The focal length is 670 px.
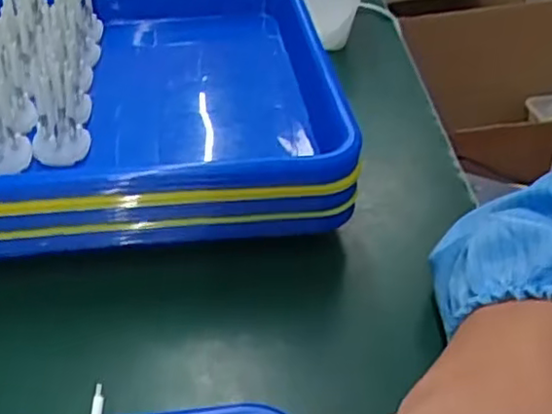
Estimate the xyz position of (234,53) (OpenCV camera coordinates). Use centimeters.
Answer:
(-3.2, -11.6, 50.2)

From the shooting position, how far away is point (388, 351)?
401mm

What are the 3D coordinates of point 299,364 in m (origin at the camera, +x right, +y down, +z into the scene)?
(0.012, 0.088, 0.381)

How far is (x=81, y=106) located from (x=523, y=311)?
29.2 centimetres

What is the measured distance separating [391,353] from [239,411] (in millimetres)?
115

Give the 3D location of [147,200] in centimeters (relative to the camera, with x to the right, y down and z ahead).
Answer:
(-7.4, -0.4, 37.9)

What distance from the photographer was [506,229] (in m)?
0.34

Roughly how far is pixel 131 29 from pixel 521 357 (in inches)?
15.13

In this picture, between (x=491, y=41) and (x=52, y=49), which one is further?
(x=491, y=41)

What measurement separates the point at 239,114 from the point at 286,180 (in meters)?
0.09

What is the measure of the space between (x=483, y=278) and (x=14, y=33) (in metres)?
0.33

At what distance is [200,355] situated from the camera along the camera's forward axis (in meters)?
0.38

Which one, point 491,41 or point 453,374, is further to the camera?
point 491,41

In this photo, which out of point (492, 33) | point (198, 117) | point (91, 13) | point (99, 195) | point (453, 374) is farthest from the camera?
point (492, 33)

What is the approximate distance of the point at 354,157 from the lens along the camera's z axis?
1.317ft

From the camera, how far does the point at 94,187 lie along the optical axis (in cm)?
36.8

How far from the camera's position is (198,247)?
0.43 meters

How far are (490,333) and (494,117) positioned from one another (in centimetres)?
97.9

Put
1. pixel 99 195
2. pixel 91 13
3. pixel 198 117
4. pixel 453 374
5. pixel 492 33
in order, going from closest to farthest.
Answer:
pixel 453 374 → pixel 99 195 → pixel 198 117 → pixel 91 13 → pixel 492 33

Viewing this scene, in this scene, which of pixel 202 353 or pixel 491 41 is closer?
pixel 202 353

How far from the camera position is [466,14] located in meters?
1.04

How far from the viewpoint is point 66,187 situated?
36.5 cm

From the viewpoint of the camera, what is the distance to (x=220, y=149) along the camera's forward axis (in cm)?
43.1
